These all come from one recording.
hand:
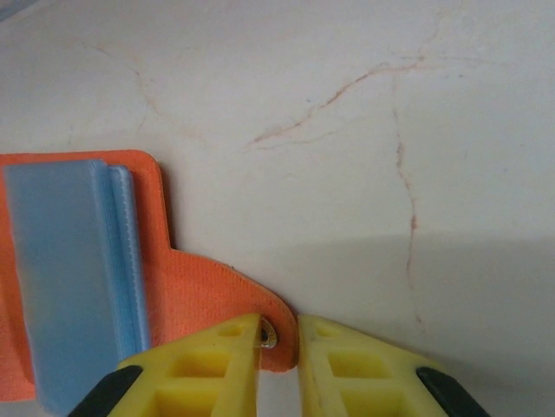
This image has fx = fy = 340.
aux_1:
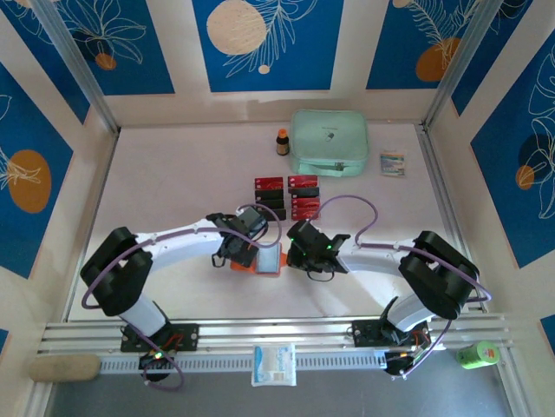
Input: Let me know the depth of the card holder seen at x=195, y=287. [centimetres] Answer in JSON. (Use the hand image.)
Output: {"estimate_cm": 10}
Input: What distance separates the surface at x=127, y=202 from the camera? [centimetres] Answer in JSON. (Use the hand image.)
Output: {"estimate_cm": 10}
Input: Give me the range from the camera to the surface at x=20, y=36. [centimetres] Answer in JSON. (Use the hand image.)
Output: {"estimate_cm": 12}
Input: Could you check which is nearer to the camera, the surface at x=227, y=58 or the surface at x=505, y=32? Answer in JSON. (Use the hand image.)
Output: {"estimate": "surface at x=505, y=32"}
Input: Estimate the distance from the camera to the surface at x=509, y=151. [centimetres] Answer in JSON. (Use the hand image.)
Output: {"estimate_cm": 7}
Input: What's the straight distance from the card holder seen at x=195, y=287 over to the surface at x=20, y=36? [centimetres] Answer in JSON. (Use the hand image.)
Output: {"estimate_cm": 11}
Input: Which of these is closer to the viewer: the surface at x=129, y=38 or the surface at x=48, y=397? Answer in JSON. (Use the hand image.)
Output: {"estimate": "surface at x=129, y=38"}
